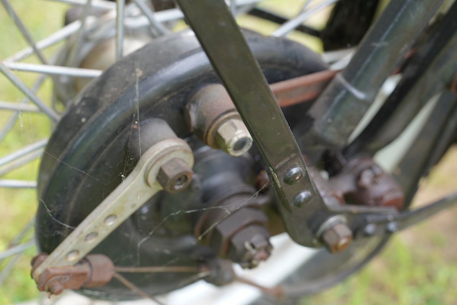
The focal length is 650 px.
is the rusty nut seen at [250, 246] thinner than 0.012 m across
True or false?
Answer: false
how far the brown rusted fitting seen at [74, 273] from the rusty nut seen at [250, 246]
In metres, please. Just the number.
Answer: 0.11
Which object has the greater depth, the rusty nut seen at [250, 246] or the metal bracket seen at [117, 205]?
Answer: rusty nut
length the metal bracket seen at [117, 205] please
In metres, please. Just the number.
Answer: 0.11
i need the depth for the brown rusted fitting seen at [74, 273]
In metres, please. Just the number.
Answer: 0.36
